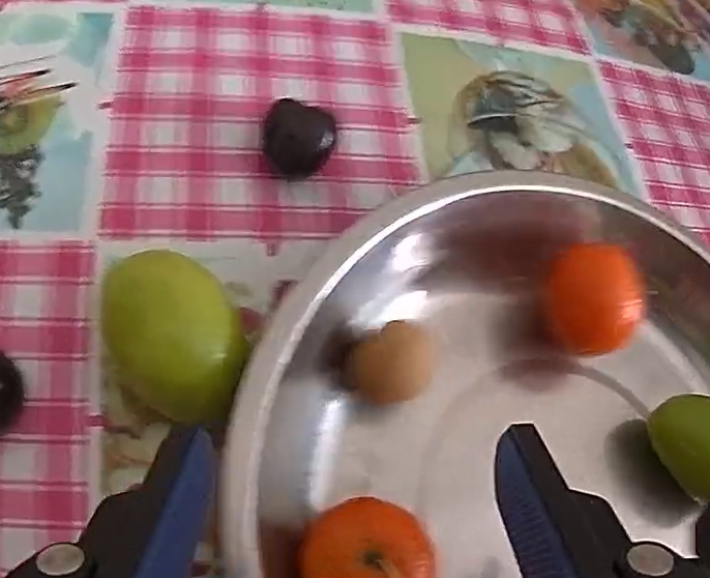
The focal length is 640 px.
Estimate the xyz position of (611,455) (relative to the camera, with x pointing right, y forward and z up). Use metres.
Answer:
(0.094, 0.215, -0.061)

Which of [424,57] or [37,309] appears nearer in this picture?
[37,309]

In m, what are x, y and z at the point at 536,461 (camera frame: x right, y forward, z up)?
(0.031, 0.102, -0.029)

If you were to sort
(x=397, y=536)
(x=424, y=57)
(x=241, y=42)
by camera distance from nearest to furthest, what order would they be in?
(x=397, y=536) → (x=241, y=42) → (x=424, y=57)

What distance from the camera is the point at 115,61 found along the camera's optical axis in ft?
0.789

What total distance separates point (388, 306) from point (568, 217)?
79mm

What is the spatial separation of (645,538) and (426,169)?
0.552ft

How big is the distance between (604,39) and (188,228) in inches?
10.55

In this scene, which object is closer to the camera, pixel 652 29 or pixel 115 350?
pixel 115 350

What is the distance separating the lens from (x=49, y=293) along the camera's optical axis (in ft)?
0.627

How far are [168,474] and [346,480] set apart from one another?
101mm

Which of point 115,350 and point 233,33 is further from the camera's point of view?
point 233,33

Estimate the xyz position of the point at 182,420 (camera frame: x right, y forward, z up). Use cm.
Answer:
(-4.8, 17.2, -3.7)

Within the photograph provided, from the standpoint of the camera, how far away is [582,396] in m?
0.224

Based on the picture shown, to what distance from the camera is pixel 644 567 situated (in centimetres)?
7.4

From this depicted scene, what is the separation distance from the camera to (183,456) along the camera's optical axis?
10.1 cm

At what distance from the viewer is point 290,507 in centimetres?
17.0

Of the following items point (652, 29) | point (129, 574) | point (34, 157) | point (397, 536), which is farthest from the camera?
point (652, 29)

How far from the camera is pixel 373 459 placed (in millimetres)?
194

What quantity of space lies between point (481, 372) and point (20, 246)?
0.166 meters

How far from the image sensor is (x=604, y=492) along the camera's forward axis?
20.8cm

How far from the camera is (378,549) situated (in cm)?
15.4

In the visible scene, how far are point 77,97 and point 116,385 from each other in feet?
0.394
